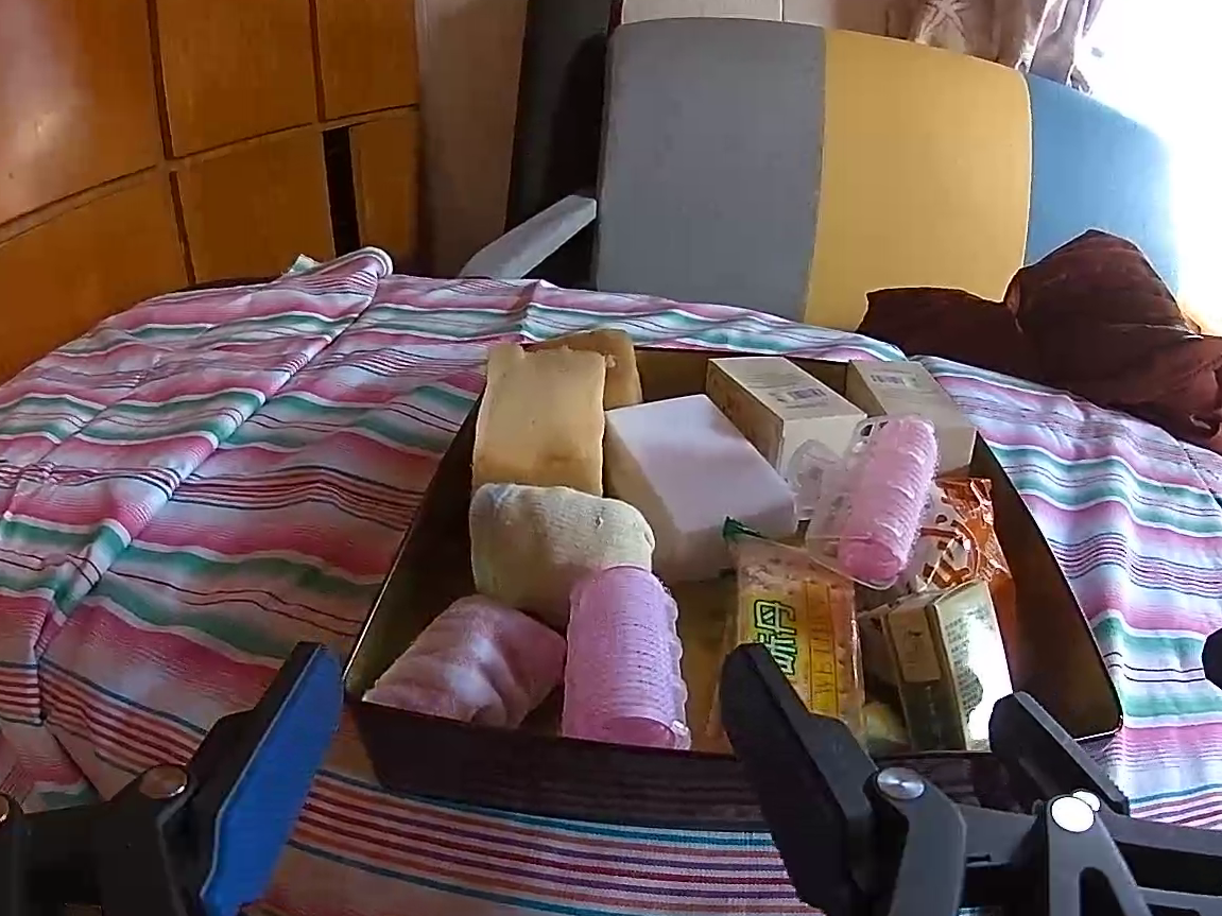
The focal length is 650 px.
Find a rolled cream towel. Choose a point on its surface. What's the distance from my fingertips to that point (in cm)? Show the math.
Where the fingertips would meet: at (527, 644), depth: about 13.1 cm
Rolled cream towel: at (554, 534), depth: about 23.4 cm
Ahead = object depth - fingertip depth = 23.4 - 13.1 = 10.3 cm
Right of the fingertips: about 1.0 cm
Down from the fingertips: about -1.3 cm
Straight-line distance = sqrt(ahead^2 + right^2 + down^2) = sqrt(10.3^2 + 1.0^2 + (-1.3)^2) = 10.4 cm
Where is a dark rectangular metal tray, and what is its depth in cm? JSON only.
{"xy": [544, 778], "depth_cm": 18.5}
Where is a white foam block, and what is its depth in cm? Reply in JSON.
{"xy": [692, 465], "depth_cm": 28.8}
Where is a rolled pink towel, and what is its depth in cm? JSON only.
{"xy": [475, 672], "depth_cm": 19.7}
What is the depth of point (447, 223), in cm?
148.6
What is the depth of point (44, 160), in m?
0.561
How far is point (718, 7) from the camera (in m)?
1.025
